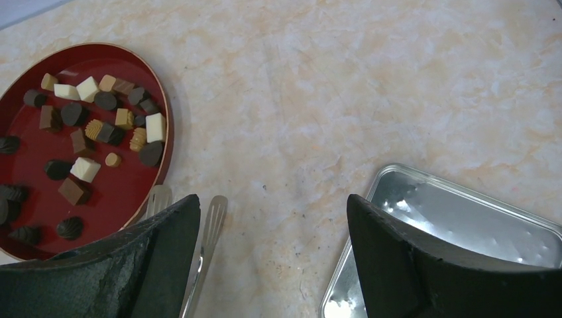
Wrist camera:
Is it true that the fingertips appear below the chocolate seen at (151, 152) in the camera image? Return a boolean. True.
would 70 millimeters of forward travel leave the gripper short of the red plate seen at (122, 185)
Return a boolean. True
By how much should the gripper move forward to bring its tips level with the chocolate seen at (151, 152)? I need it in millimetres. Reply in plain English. Ignoring sideways offset, the chocolate seen at (151, 152) is ahead of the fingertips along the gripper's pointing direction by 155 millimeters.
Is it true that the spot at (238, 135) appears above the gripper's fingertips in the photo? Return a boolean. True.
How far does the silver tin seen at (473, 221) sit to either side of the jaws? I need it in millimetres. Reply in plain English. The left/right displacement of the silver tin relative to the tool tip is 196 millimeters to the right.
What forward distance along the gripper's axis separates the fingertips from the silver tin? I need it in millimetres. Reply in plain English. Depth-wise, along the approach, the silver tin lies in front of the fingers by 55 millimeters.
